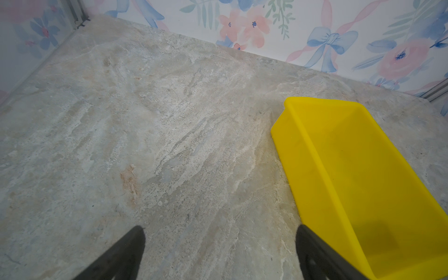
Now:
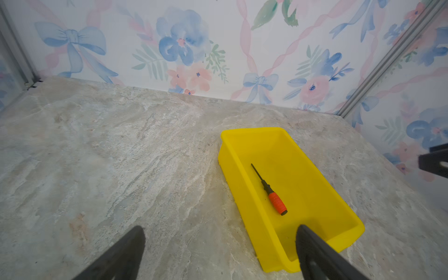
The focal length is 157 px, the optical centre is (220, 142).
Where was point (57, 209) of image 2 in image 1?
[109, 157]
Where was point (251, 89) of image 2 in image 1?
[315, 50]
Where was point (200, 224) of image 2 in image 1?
[249, 200]
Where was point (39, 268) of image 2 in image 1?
[95, 212]
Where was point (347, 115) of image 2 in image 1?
[436, 99]
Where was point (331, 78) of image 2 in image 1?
[435, 44]
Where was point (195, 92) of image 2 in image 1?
[246, 48]
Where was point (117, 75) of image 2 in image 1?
[163, 18]
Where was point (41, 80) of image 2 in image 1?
[89, 18]
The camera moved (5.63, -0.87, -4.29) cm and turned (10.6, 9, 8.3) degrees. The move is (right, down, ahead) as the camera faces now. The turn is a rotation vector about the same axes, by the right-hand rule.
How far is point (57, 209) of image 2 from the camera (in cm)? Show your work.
Match in image 1: (109, 157)
Lens distortion: small, but non-square pixels can throw off triangulation
Depth by eye ≈ 23.2 cm
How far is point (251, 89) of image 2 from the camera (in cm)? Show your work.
Match in image 1: (315, 50)
Lens distortion: small, but non-square pixels can throw off triangulation
Depth by eye ≈ 60.2 cm
